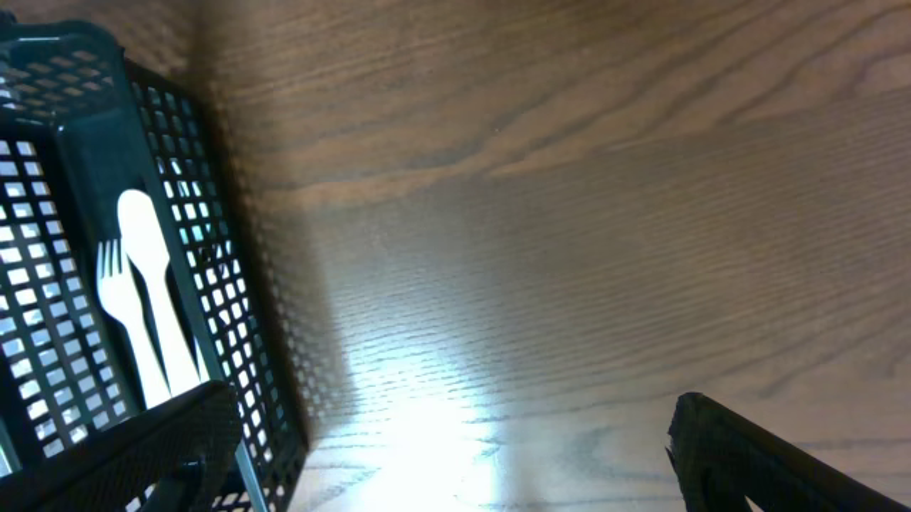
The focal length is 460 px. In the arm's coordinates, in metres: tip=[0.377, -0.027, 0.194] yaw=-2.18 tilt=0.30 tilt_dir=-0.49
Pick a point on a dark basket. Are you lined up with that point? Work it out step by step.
Dark basket: pixel (106, 134)
Spot straight below the gripper: (464, 267)
Gap right in the image ≈ -0.229 m
Gap up in the image ≈ 0.084 m
Image right, in the arm's axes = (cos(yaw), sin(yaw)) = (cos(-2.18), sin(-2.18)) = (-0.572, -0.820)
Image up, in the arm's axes = (-sin(yaw), cos(yaw)) = (0.820, -0.572)
Move = gap right × image right + gap up × image up = -0.229 × (-0.572, -0.820) + 0.084 × (0.820, -0.572) = (0.200, 0.140) m
New position = tip + move = (0.377, -0.027) + (0.200, 0.140) = (0.577, 0.113) m
Length of the move = √(0.200² + 0.140²) = 0.244 m
Lined up (within 0.02 m)? 0.244 ≥ 0.02, so no
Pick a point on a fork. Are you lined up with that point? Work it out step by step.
Fork: pixel (118, 293)
Spot straight below the gripper: (464, 267)
Gap right in the image ≈ -0.227 m
Gap up in the image ≈ -0.019 m
Image right, in the arm's axes = (cos(yaw), sin(yaw)) = (cos(-2.18), sin(-2.18)) = (-0.572, -0.820)
Image up, in the arm's axes = (-sin(yaw), cos(yaw)) = (0.820, -0.572)
Move = gap right × image right + gap up × image up = -0.227 × (-0.572, -0.820) + (-0.019) × (0.820, -0.572) = (0.114, 0.197) m
New position = tip + move = (0.377, -0.027) + (0.114, 0.197) = (0.491, 0.170) m
Length of the move = √(0.114² + 0.197²) = 0.228 m
Lined up (within 0.02 m)? 0.228 ≥ 0.02, so no
